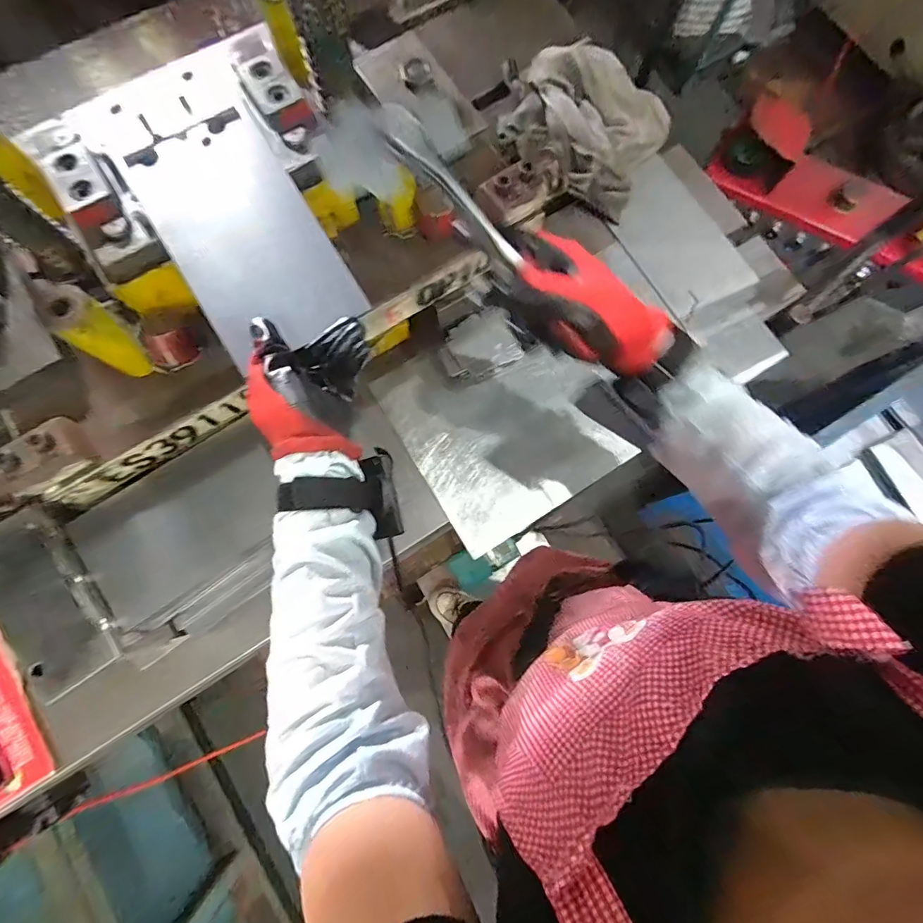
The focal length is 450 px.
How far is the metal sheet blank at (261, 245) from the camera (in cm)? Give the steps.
Edge pixels: (175, 138), (299, 345)
Real span: about 20.7 cm
Span in the image = sqrt((299 - 175)^2 + (345 - 138)^2) = 241 px
Depth = focal length * real span / span in the image = 450 * 20.7 / 241 = 38.7 cm
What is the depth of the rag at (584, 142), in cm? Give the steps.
Edge pixels: (516, 71), (644, 161)
Real span: about 21.4 cm
Span in the image = sqrt((644 - 516)^2 + (161 - 71)^2) = 156 px
Depth = focal length * real span / span in the image = 450 * 21.4 / 156 = 61.7 cm
